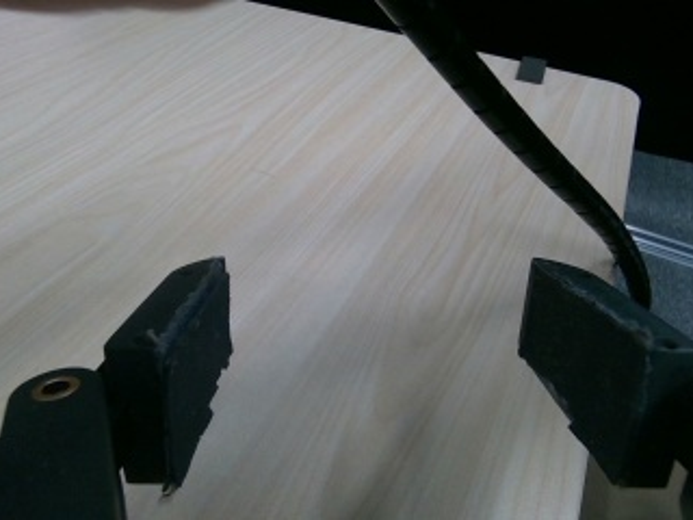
Point (620,339) is at a depth of 7.4 cm.
The scene depth at point (475,215) is 25.6 cm.
From the camera's viewpoint, the farther of point (464,230) and point (137,406) is point (464,230).
The vector from point (475,215) to point (620,339) has a length of 18.7 cm.
